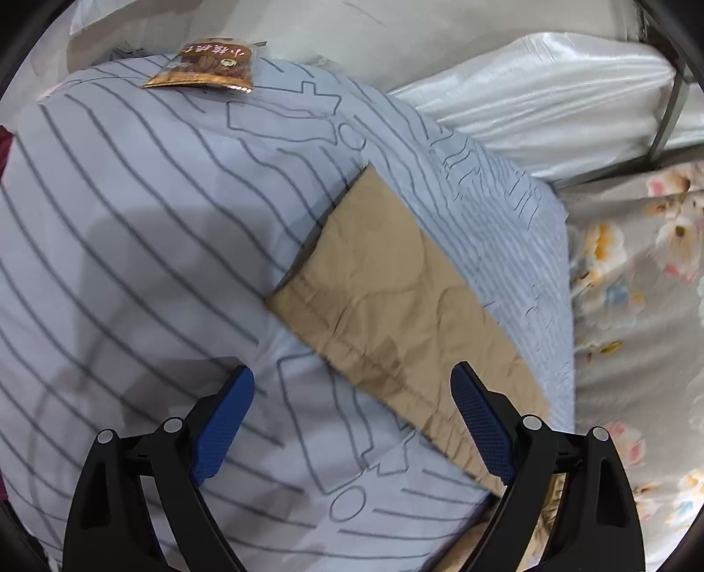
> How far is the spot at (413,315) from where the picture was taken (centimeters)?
Around 19.1 centimeters
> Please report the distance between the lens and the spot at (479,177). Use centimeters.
Around 31.3 centimeters
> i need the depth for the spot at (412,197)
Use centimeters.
Around 22.1 centimeters
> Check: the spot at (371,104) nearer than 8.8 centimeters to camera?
No
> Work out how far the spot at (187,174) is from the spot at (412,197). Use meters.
Around 0.177 meters
